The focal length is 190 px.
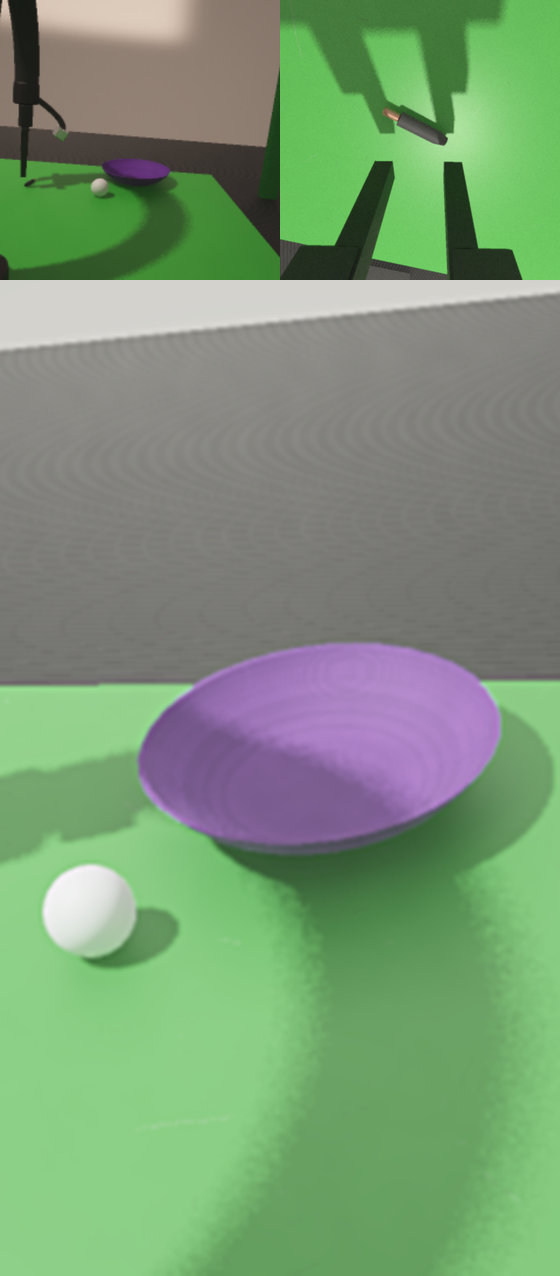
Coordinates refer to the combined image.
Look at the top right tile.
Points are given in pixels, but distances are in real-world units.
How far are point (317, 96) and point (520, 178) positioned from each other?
0.509ft

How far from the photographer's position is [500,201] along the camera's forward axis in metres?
0.162

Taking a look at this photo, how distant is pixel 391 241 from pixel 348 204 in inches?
2.54

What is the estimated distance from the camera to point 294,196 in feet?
0.569

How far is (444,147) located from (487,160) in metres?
0.035

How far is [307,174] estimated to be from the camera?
15.9 cm

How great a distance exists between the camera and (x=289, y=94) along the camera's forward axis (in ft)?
0.409

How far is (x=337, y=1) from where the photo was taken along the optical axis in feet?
0.320

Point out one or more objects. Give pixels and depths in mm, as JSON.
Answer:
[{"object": "plug", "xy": [416, 126], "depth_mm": 120}]

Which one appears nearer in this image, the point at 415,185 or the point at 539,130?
the point at 539,130

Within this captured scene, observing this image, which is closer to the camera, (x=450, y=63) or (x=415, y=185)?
(x=450, y=63)

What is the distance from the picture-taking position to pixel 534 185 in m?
0.151

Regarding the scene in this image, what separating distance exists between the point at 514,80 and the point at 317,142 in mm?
137

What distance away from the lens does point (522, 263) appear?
0.212 meters

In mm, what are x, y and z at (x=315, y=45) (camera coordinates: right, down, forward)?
(-56, -51, 109)

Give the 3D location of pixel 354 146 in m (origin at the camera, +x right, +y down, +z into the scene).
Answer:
(-0.046, 0.005, 0.142)

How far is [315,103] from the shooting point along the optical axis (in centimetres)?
12.7
